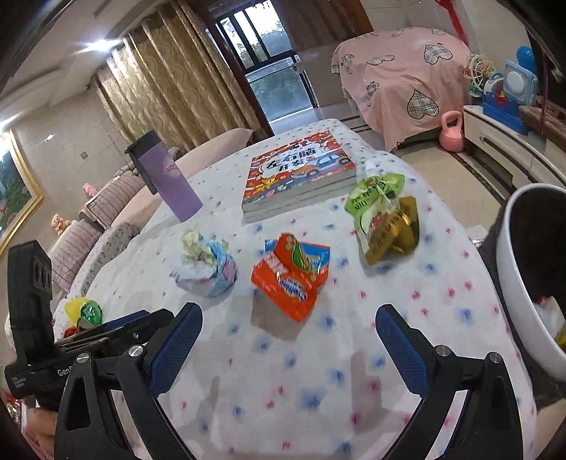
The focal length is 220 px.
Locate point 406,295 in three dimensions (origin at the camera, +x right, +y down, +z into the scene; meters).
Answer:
(0.093, 0.041, 0.148)

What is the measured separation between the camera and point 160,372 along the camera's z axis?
0.061 metres

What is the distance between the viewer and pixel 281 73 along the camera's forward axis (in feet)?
8.777

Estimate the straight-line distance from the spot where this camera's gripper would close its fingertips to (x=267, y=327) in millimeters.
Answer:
67

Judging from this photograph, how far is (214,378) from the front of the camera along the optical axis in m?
0.159

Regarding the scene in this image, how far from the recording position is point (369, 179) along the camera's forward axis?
0.242 m

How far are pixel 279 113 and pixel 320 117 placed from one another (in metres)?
0.966

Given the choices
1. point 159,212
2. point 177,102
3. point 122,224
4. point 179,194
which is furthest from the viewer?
point 177,102

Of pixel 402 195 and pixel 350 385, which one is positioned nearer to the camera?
pixel 350 385

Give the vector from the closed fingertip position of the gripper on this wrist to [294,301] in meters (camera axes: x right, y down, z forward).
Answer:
(0.004, 0.009, 0.038)

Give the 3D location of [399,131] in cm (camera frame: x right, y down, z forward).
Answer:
(64.6, -64.5, 102.5)

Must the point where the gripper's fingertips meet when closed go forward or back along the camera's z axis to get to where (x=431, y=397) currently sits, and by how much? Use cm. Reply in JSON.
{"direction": "back", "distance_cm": 8.5}

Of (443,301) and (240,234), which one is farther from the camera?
(240,234)

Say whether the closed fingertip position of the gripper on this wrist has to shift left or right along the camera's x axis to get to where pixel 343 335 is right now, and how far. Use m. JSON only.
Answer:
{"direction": "right", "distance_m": 0.041}

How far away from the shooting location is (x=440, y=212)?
18.2 centimetres

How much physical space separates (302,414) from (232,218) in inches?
11.25

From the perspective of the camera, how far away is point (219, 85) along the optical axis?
1600 millimetres

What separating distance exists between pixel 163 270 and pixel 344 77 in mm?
1937

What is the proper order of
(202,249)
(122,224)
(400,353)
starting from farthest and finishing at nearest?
(122,224) > (202,249) > (400,353)

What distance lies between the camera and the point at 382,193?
0.590ft

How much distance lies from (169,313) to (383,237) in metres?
0.183

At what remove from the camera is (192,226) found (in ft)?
1.234

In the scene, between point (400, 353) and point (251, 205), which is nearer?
point (400, 353)

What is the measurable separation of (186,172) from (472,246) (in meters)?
1.621

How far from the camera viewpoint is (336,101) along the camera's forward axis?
2.813 meters

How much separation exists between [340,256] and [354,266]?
19 mm

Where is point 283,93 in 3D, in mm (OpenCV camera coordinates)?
(-62, -2415, 2926)
